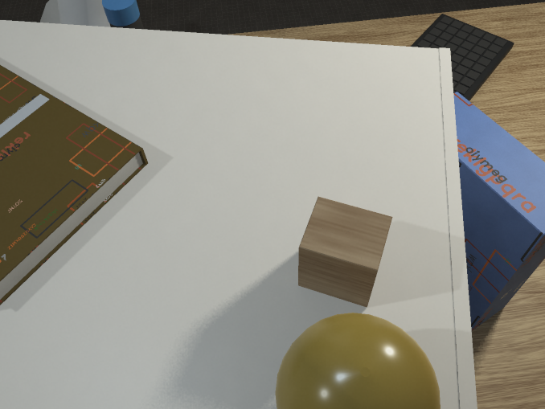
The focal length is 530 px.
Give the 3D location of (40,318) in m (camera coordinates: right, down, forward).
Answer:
(-0.122, 0.060, 0.278)

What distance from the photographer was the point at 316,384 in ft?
0.639

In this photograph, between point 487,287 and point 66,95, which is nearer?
point 66,95

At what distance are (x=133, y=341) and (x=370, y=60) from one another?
0.251 metres

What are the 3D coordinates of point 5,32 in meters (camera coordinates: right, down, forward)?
(-0.212, -0.137, 0.413)

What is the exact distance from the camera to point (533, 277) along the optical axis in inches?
24.90

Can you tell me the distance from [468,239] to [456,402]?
28.1cm

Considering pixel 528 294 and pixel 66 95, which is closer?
pixel 66 95

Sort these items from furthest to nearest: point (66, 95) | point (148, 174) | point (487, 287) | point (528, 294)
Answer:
1. point (528, 294)
2. point (487, 287)
3. point (66, 95)
4. point (148, 174)

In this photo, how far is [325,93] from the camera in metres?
0.364

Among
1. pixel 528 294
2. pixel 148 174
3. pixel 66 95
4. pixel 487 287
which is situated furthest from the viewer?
pixel 528 294

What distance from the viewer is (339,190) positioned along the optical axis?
318mm

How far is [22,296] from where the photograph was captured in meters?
0.286

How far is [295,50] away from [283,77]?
31 mm

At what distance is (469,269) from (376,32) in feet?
1.679

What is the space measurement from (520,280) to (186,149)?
370 millimetres

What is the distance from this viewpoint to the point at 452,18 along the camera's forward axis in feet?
2.902

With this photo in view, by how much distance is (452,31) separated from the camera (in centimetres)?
86.0

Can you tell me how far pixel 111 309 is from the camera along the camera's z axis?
28.0cm

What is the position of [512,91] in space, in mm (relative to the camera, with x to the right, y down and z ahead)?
(368, -174, 804)

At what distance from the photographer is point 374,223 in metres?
0.254

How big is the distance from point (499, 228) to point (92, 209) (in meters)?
0.336
